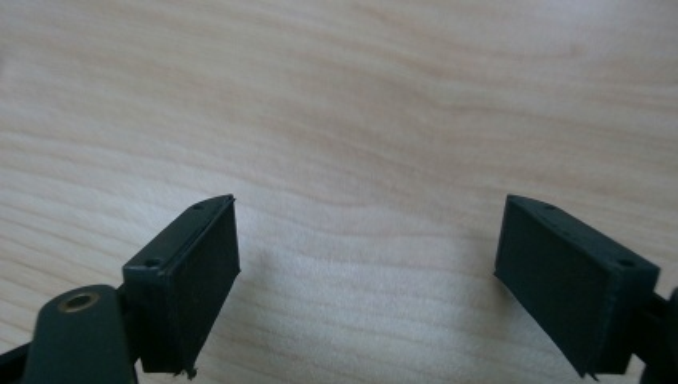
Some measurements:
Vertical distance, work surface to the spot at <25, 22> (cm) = 0.0
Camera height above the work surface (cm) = 11.1
